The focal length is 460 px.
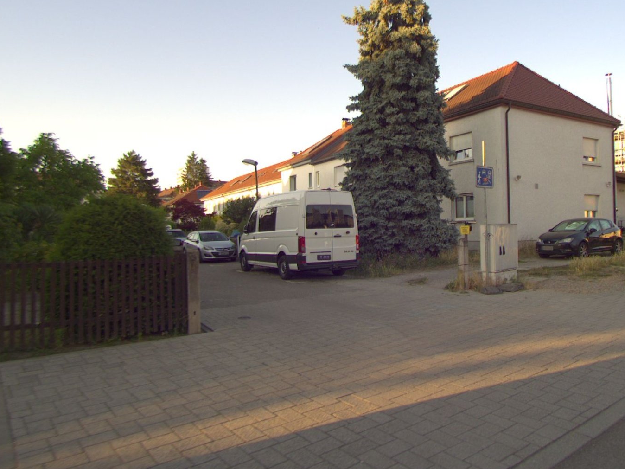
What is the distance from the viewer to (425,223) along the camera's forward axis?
15.6 meters

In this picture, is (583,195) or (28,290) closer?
(28,290)

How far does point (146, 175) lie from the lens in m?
70.7

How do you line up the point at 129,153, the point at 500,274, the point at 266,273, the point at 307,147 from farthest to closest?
the point at 129,153 > the point at 307,147 > the point at 266,273 > the point at 500,274

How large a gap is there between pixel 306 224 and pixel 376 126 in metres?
5.62

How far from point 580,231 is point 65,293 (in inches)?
624

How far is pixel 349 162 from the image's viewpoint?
17.6 meters

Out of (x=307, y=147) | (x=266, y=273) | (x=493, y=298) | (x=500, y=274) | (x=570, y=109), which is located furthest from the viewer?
(x=307, y=147)

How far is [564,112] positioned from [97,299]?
20.2m

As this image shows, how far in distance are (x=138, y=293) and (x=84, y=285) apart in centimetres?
66

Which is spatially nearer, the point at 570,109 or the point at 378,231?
the point at 378,231

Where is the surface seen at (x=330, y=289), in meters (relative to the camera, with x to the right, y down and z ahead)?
(0.44, 1.26, 10.93)

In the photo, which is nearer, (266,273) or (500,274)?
(500,274)

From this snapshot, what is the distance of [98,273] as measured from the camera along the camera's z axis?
6.12 m

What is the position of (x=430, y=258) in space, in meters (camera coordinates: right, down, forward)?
(4.06, 0.77, 15.44)

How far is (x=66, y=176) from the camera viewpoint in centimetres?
2092

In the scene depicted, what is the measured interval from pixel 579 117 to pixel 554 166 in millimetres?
3073

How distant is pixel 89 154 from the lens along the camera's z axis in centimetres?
2183

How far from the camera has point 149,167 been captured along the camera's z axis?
71.7m

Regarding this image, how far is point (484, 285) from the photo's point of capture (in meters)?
9.97

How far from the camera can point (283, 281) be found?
42.4 feet

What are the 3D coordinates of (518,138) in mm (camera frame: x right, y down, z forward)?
(8494, -3792, 18239)

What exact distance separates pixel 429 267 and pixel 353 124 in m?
5.91
